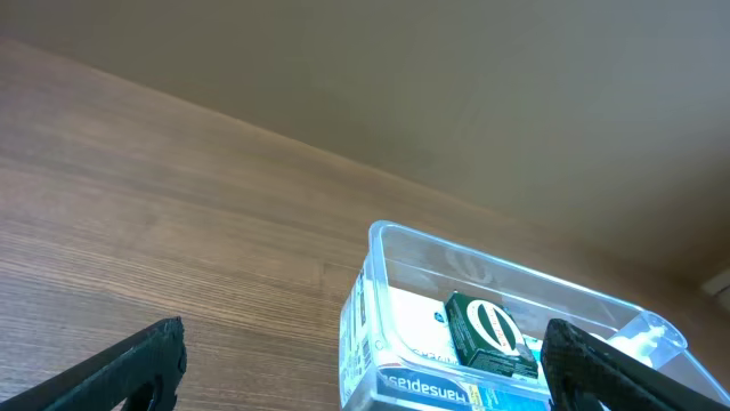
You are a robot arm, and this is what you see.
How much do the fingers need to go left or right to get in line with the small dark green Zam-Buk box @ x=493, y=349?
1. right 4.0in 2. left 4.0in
1

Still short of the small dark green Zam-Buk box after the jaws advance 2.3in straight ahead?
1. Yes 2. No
1

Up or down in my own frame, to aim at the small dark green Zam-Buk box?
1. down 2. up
1

